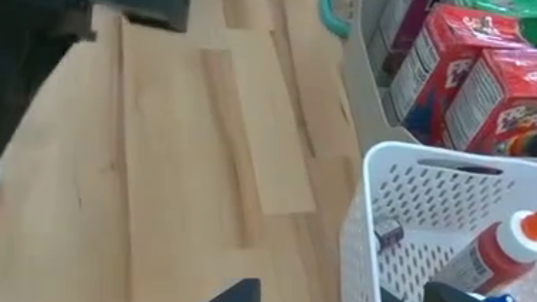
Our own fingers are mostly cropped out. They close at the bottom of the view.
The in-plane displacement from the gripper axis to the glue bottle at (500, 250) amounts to 10.1 cm to the right and 5.6 cm down.
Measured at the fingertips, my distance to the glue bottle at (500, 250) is 18.8 cm.
